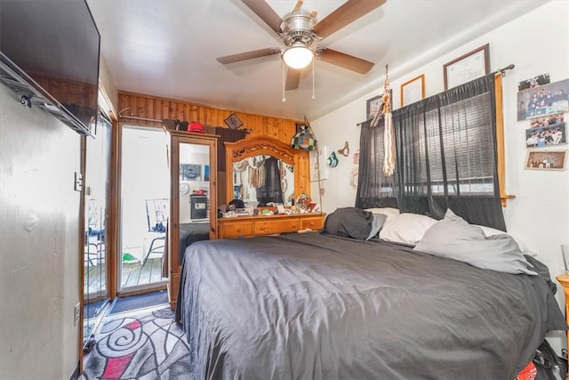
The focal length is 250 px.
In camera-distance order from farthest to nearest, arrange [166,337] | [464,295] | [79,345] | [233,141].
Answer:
[233,141] → [166,337] → [79,345] → [464,295]

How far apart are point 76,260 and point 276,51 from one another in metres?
1.90

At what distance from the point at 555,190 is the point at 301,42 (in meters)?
1.89

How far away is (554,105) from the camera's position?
1.55 m

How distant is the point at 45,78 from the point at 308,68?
2.06 metres

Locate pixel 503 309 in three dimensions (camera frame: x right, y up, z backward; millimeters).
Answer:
(965, -524, -1079)

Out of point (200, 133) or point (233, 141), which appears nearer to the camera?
point (200, 133)

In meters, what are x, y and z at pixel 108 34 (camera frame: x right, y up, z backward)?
(-1.38, 1.21, -1.91)

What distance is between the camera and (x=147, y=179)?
3.44 meters

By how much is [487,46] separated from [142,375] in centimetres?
340

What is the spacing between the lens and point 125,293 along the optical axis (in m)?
2.97

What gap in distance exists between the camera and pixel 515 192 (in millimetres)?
1747

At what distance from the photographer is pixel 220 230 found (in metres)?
3.00

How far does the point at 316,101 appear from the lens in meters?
3.36

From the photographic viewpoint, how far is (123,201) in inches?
121

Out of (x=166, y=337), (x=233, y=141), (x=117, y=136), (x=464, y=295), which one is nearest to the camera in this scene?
(x=464, y=295)

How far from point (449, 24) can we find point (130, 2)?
2.28m

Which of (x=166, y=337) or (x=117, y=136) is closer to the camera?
(x=166, y=337)

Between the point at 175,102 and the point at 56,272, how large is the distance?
2.51 m

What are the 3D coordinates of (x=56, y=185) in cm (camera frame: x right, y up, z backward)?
(-116, 2, -125)

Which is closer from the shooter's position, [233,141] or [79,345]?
[79,345]

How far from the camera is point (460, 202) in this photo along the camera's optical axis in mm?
2004

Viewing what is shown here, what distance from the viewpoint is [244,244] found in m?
2.14
